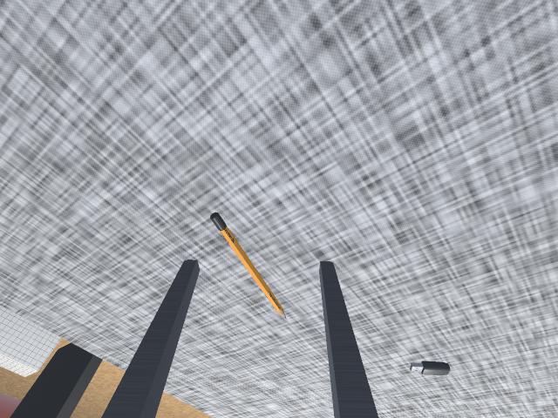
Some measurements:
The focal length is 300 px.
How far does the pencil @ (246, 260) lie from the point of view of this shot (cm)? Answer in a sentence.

The camera is 25.8 cm from the pencil @ (246, 260).

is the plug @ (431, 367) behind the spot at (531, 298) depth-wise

Yes.

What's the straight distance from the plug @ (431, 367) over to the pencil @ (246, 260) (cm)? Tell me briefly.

24.9 cm

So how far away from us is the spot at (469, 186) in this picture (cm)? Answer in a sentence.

That's 20.2 cm.

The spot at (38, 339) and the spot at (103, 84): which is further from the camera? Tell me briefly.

the spot at (38, 339)

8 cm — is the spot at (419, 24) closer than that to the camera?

No.

